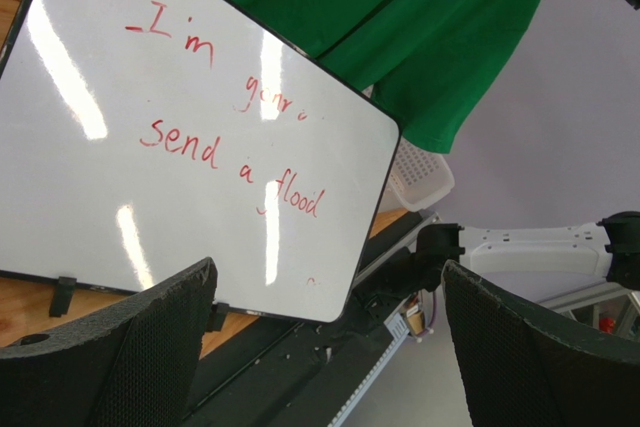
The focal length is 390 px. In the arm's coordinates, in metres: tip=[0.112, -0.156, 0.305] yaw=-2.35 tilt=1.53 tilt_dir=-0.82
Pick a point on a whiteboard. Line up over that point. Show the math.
Whiteboard: at (174, 147)
Spot straight below the gripper: (105, 391)
Gap right in the picture ~ -0.031 m, ignoring height (the point only appears right of the landing spot because of the viewpoint)
Gap up in the picture ~ 0.194 m
Picture right, in the arm's axes = (cos(yaw), sin(yaw)) = (cos(-2.35), sin(-2.35)) = (-0.703, -0.711)
Picture up, in the arm's axes = (-sin(yaw), cos(yaw)) = (0.711, -0.703)
Move = gap right * picture right + gap up * picture up = -0.031 * (-0.703, -0.711) + 0.194 * (0.711, -0.703) = (0.160, -0.114) m
New position = tip + move = (0.112, -0.156) + (0.160, -0.114) = (0.272, -0.270) m
Distance to move = sqrt(0.160**2 + (-0.114)**2) = 0.196 m
Lined up before moving (within 0.02 m)? 0.196 >= 0.02, so no
